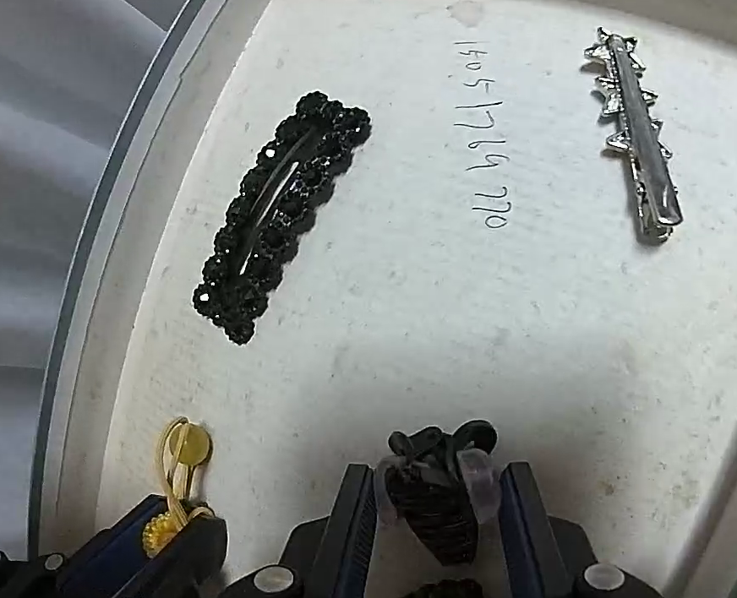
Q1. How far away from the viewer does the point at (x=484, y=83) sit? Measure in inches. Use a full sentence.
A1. The z-distance from the camera to the point at (x=484, y=83) is 5.6 inches.

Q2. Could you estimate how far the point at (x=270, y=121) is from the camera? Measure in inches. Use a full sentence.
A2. In this image, the depth of the point at (x=270, y=121) is roughly 6.9 inches.

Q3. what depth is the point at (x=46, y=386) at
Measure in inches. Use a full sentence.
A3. The distance from the camera to the point at (x=46, y=386) comes out to 6.5 inches.

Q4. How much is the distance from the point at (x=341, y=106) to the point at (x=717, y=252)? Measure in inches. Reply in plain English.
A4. Straight-line distance, the point at (x=341, y=106) to the point at (x=717, y=252): 4.6 inches.

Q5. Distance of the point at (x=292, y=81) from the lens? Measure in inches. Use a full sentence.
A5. The depth of the point at (x=292, y=81) is 6.8 inches.

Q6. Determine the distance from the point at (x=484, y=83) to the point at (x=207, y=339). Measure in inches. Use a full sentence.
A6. The segment joining the point at (x=484, y=83) and the point at (x=207, y=339) has a length of 4.7 inches.

